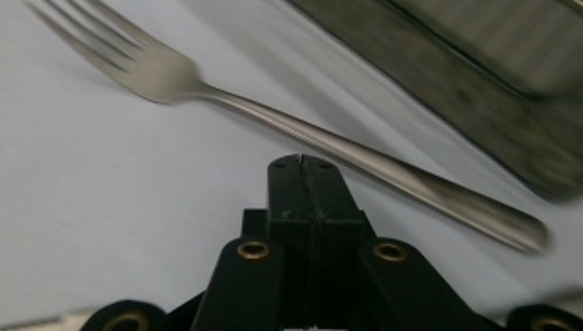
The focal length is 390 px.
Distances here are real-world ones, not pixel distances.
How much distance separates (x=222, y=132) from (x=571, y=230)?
0.396ft

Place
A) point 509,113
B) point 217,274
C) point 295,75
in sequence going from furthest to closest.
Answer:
point 295,75 > point 509,113 > point 217,274

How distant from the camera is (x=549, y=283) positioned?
129mm

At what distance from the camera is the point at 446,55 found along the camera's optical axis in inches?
4.90

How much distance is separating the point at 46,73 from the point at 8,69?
1.6cm

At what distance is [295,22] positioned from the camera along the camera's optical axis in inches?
6.32

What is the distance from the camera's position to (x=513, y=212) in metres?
0.136

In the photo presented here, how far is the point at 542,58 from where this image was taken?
0.528 feet

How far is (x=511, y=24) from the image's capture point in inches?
6.53

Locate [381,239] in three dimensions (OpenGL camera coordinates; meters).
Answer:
(0.017, -0.014, -0.076)

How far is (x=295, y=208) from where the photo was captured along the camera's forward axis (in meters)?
0.079

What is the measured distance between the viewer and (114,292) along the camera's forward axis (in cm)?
11.9

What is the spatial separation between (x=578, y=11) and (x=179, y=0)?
0.166 meters

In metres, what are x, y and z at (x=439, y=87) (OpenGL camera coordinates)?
(0.050, 0.027, -0.137)

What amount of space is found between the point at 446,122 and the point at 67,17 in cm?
15.7

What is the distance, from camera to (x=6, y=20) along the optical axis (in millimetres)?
153

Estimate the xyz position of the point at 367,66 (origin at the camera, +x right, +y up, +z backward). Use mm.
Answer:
(29, 39, -155)

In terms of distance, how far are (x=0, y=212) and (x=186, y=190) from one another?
6.4cm

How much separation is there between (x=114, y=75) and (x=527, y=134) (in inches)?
5.68

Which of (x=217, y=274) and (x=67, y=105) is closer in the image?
(x=217, y=274)

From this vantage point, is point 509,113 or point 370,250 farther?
point 509,113

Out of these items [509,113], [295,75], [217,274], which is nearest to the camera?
[217,274]

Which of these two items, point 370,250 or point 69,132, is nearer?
point 370,250
